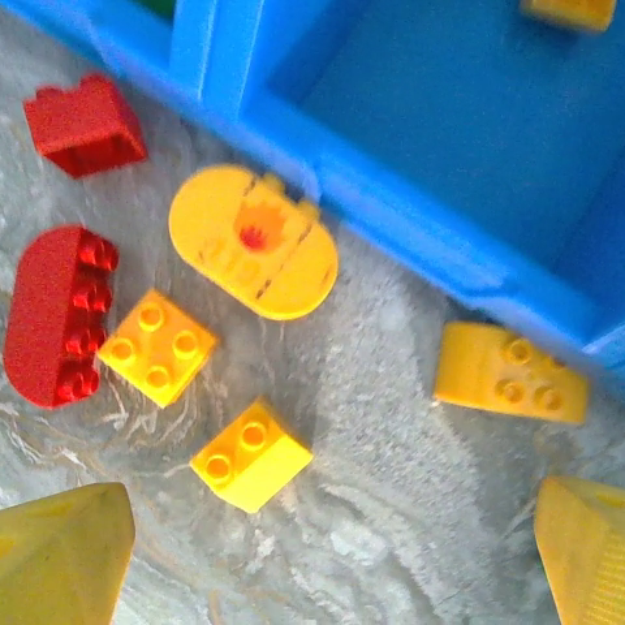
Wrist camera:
Does hugging the left side of the frame give less or more clearance from the small yellow brick @ (491, 370) than hugging the right side?
more
In an image editor, if I drag the small yellow brick @ (491, 370) horizontally until it overlaps the gripper, which direction, right or left, do I drag?
left
